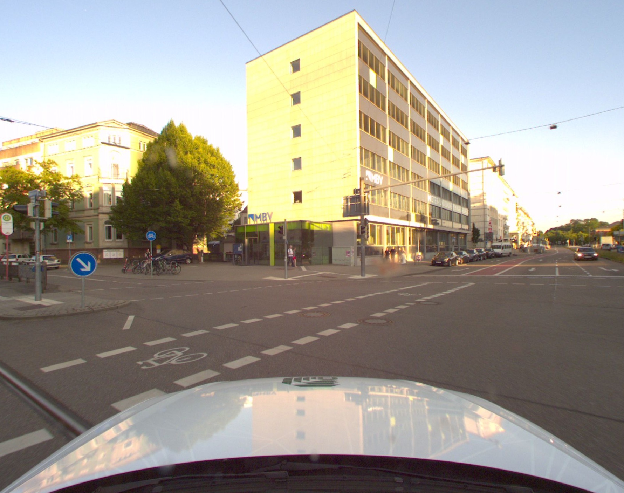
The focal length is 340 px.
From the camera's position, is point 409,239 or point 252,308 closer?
point 252,308

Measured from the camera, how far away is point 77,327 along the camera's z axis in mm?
6832

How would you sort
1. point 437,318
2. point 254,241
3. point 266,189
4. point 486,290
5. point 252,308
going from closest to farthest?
point 437,318 → point 252,308 → point 486,290 → point 254,241 → point 266,189

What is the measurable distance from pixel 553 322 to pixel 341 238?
2520 cm

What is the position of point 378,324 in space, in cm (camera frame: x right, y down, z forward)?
(130, 152, 671)

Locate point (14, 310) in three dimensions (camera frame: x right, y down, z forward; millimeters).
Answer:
(-8090, 1729, 9060)

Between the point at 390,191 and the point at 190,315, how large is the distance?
31.5 m

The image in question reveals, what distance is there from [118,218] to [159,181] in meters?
5.53

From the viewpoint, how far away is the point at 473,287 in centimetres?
1362

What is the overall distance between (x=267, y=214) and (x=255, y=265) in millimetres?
4849

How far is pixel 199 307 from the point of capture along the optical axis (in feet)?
30.2

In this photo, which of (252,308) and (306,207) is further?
(306,207)

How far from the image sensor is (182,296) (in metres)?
11.7

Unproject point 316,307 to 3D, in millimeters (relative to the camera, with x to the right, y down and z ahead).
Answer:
(102, 1594, 8947)

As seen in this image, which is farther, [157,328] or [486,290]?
[486,290]

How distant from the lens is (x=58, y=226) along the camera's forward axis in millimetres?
39047

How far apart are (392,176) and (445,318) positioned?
1260 inches

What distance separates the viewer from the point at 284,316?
7.74 metres

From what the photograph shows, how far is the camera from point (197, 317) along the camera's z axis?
25.5 ft

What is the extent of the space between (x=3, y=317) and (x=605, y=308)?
1440 cm

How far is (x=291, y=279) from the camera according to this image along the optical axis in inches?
770

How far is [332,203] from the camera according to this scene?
104ft

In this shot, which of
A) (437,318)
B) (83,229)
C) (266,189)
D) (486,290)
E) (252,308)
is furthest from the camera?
(83,229)
